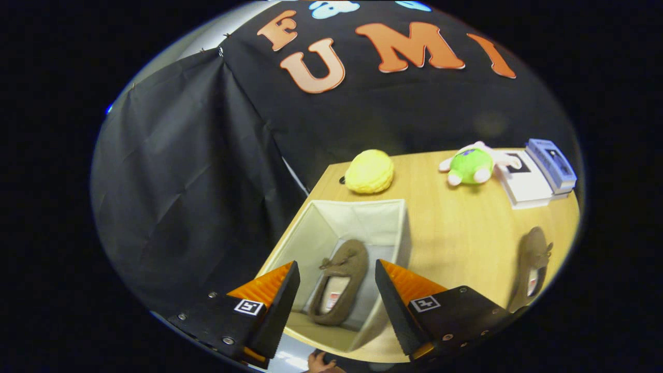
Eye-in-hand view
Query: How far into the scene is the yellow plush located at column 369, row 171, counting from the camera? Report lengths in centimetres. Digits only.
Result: 48.5
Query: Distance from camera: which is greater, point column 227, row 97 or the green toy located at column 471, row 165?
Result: point column 227, row 97
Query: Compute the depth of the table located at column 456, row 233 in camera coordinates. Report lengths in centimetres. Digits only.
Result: 31.5
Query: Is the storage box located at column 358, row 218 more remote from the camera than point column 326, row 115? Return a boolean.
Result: False
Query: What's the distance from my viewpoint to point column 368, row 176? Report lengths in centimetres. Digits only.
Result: 48.3
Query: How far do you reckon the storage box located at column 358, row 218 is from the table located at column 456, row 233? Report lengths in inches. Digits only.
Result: 9.7
